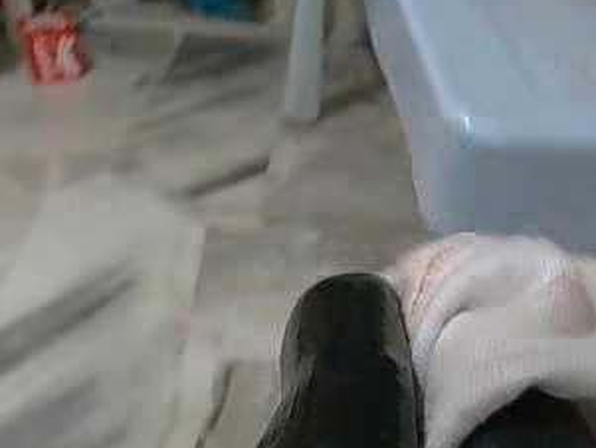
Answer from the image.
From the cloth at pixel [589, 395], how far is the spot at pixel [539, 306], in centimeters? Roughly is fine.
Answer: 1 centimeter
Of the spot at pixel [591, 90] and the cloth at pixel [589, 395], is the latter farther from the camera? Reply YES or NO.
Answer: NO
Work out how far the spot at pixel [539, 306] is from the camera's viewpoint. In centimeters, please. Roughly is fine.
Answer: 7 centimeters
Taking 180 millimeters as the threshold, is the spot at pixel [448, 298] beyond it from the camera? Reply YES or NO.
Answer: NO
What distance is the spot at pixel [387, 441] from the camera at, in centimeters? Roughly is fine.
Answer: 6 centimeters
